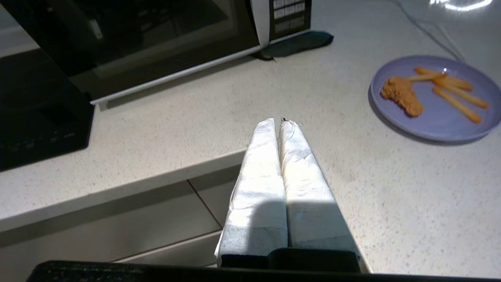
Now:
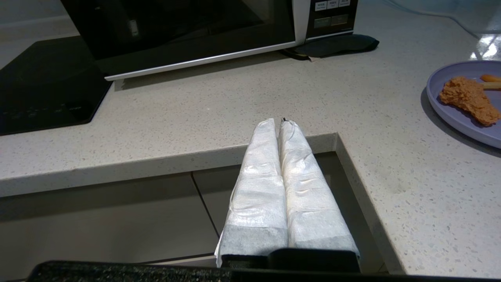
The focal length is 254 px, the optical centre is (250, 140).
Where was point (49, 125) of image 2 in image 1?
[50, 154]
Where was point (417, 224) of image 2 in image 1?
[362, 205]
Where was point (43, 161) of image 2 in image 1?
[57, 190]
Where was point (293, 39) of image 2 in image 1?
[258, 43]
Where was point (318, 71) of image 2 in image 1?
[282, 73]
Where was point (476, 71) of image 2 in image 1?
[411, 64]
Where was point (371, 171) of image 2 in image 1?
[329, 166]
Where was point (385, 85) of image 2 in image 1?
[339, 83]
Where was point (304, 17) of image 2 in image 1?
[265, 22]
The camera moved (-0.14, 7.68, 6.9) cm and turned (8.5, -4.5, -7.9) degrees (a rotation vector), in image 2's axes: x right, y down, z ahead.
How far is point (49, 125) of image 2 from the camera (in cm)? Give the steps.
Match in image 1: (50, 154)
Lens distortion: small
Corrected for the turn = (50, 154) rotated by (-8.5, 4.5, 7.9) degrees = (76, 165)
Disparity in y = 165 - 125 = 40 px
Pixels from centre = 165 - 140 = 25 px
Depth = (focal length * move down - pixels from centre * move ahead) / disparity = (254 * 7.68 - 25 * 6.9) / 40 = (1950.72 - 172.5) / 40 = 1778.22 / 40 = 44.5 cm
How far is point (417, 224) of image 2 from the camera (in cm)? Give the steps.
Match in image 1: (362, 205)
Lens distortion: small
Corrected for the turn = (362, 205) rotated by (-8.5, 4.5, 7.9) degrees = (380, 269)
Disparity in y = 269 - 224 = 45 px
Pixels from centre = 269 - 140 = 129 px
Depth = (focal length * move down - pixels from centre * move ahead) / disparity = (254 * 7.68 - 129 * 6.9) / 45 = (1950.72 - 890.1) / 45 = 1060.62 / 45 = 23.6 cm
